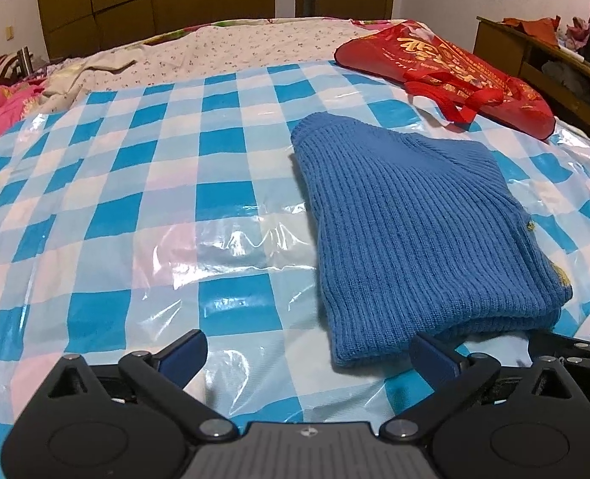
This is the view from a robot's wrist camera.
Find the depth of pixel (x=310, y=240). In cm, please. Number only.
26.4
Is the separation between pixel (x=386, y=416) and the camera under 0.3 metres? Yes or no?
yes
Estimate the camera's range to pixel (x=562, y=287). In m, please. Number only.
0.147
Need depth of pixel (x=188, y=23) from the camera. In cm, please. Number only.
171.5
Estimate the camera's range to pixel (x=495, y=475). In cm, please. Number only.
3.6
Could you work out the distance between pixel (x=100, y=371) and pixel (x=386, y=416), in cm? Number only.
15.5
